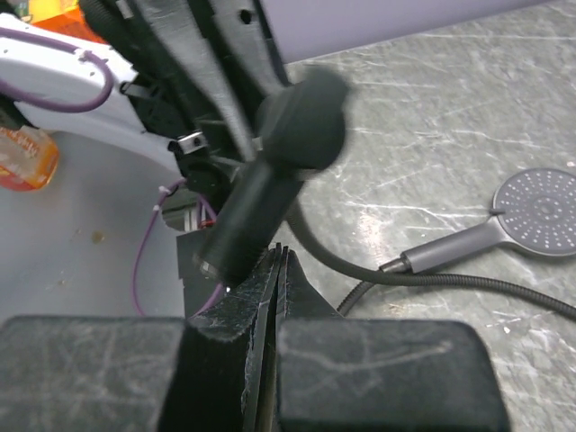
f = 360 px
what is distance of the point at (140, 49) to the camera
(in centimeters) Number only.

26.9

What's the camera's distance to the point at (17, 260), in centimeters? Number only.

53.1

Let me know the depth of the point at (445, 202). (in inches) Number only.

19.0

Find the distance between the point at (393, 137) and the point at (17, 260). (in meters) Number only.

0.603

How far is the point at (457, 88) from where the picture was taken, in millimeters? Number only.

569

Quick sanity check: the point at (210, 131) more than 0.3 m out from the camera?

no

